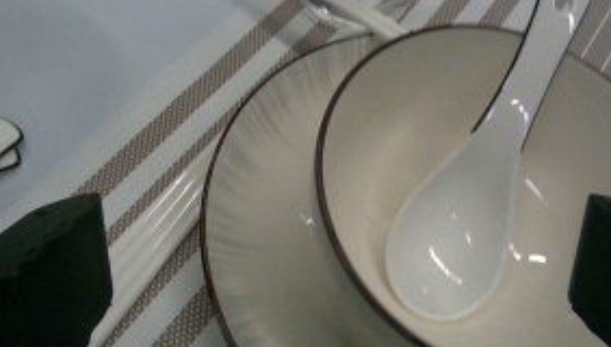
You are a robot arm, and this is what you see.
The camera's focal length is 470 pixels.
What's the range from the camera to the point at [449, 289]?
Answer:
Approximately 181 millimeters
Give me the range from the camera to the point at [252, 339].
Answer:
Approximately 159 millimeters
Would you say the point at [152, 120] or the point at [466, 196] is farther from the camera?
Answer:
The point at [152, 120]
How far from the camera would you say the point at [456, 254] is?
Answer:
Approximately 179 millimeters
